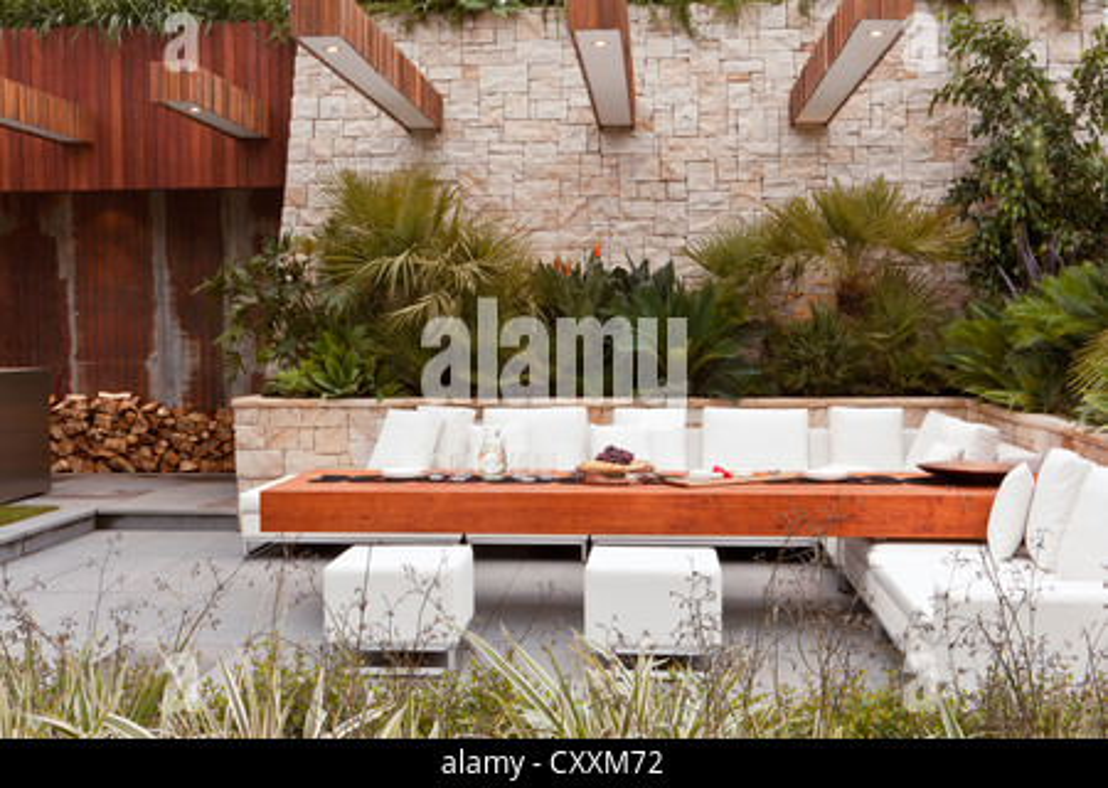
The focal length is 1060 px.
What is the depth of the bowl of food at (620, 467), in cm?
487.5
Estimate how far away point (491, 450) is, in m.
4.820
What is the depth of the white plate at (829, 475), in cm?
489.5
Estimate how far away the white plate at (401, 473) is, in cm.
505.7
